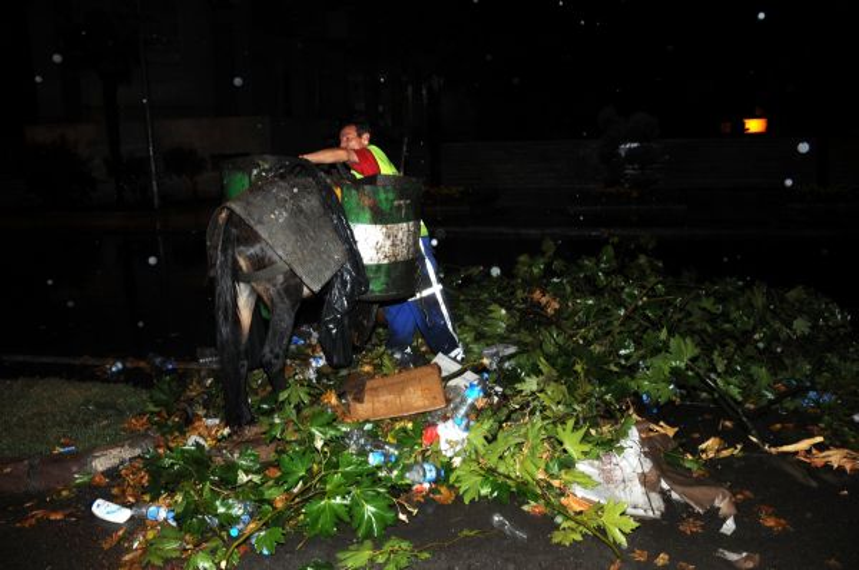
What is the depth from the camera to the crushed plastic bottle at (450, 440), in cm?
450.4
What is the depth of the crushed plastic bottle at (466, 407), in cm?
484.0
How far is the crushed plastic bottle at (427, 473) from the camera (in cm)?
432.4
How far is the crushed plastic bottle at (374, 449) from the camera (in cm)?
451.2
